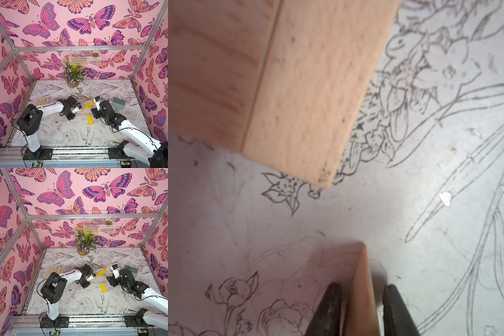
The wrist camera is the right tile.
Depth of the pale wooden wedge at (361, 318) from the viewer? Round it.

It's roughly 3 inches from the lens.

